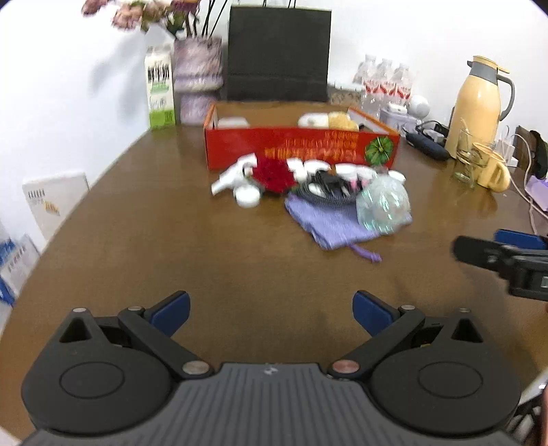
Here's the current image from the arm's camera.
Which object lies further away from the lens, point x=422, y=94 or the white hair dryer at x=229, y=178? Point x=422, y=94.
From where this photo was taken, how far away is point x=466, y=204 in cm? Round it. 36 cm.
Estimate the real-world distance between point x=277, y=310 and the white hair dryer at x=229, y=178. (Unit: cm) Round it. 19 cm.
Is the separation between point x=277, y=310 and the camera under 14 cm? No.
